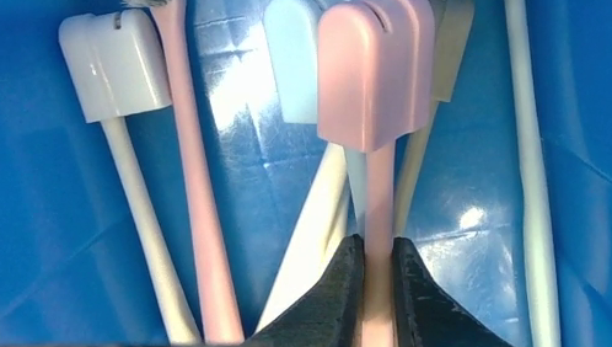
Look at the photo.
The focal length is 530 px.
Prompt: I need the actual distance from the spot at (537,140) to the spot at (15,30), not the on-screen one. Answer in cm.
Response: 13.5 cm

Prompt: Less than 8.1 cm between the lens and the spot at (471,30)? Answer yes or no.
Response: no

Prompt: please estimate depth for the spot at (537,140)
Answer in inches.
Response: 5.6 in

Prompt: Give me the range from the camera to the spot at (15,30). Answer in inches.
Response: 5.3 in

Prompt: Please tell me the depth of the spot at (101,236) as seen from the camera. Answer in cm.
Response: 15.4 cm

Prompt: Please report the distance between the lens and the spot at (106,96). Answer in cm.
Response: 15.0 cm

